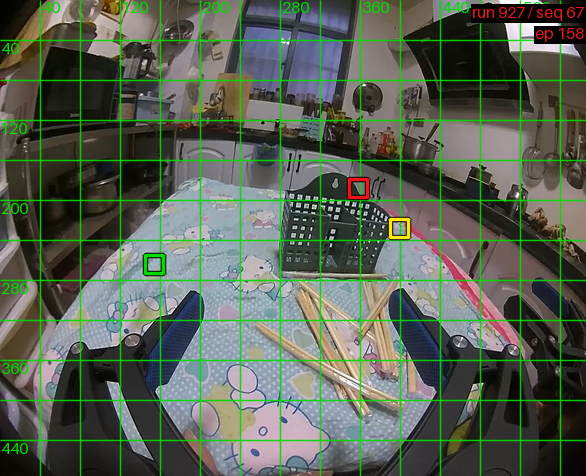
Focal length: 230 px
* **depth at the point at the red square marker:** 142cm
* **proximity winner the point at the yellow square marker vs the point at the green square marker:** the point at the green square marker
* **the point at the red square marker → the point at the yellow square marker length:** 82cm
